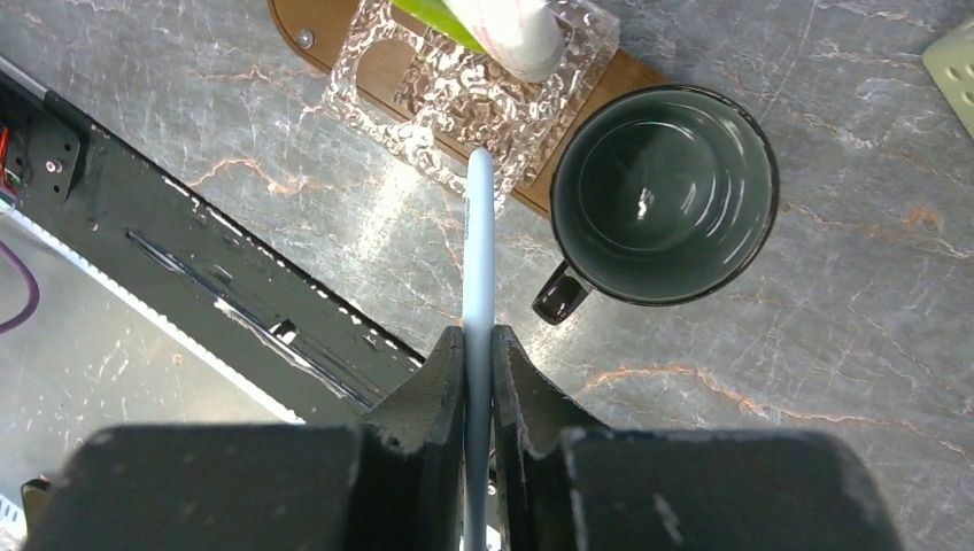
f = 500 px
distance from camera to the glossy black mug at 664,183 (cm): 27
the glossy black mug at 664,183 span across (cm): 9
